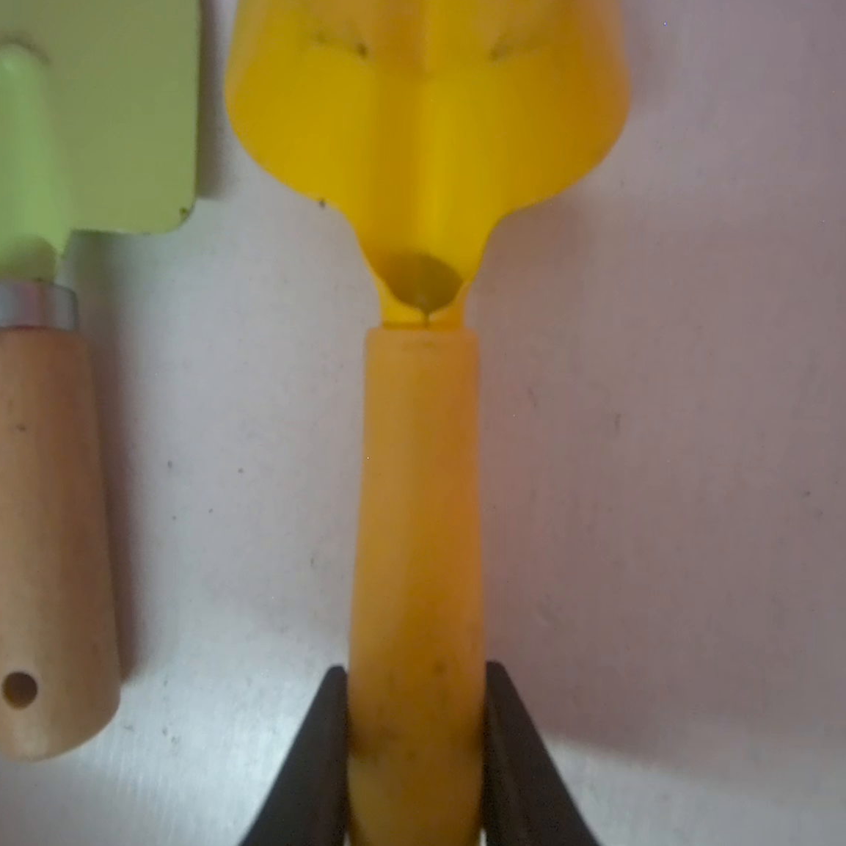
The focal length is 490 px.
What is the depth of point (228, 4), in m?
0.107
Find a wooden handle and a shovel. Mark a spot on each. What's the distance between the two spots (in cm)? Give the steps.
Wooden handle: pixel (28, 415), depth: about 9.4 cm
Shovel: pixel (48, 115), depth: about 9.8 cm
Offset in the image plane: about 5.6 cm
Depth offset = 9.8 - 9.4 = 0.4 cm
Total distance = sqrt(offset in the image plane^2 + depth offset^2) = sqrt(5.6^2 + 0.4^2) = 5.6 cm
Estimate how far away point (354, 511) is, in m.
0.105
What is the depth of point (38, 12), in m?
0.101
